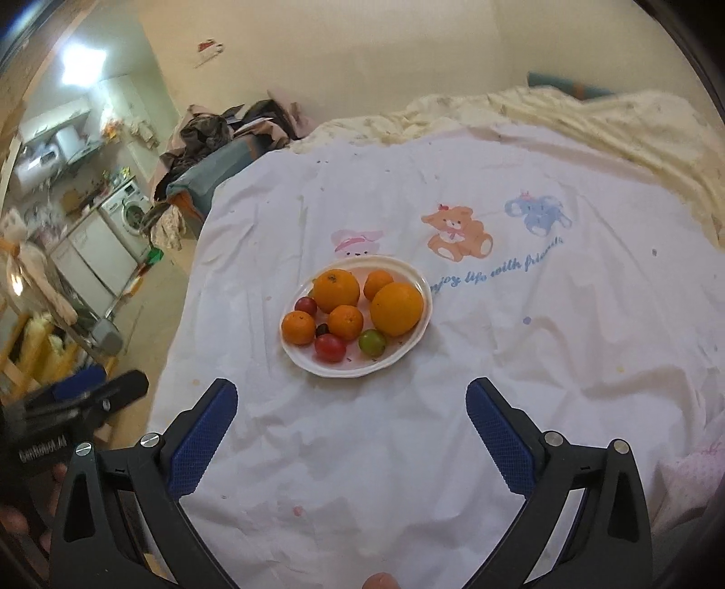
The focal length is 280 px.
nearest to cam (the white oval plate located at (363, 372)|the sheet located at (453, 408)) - the sheet
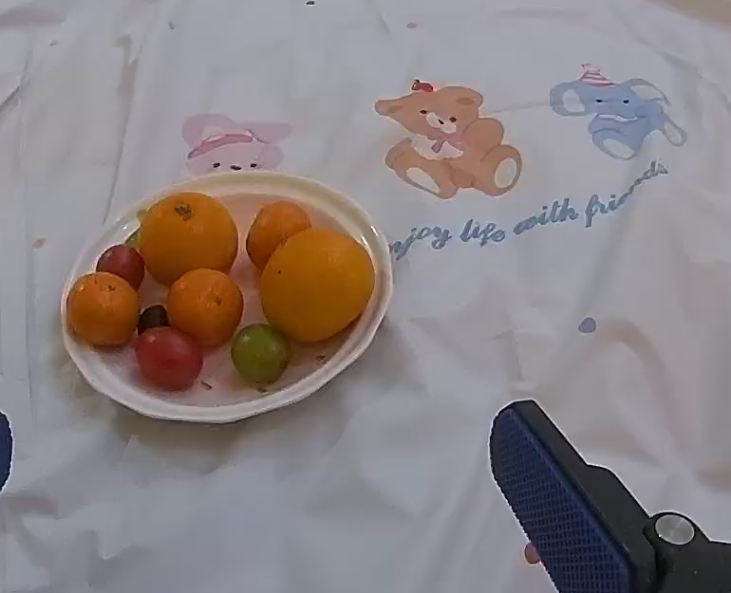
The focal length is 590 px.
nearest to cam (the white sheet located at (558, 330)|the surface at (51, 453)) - the surface at (51, 453)
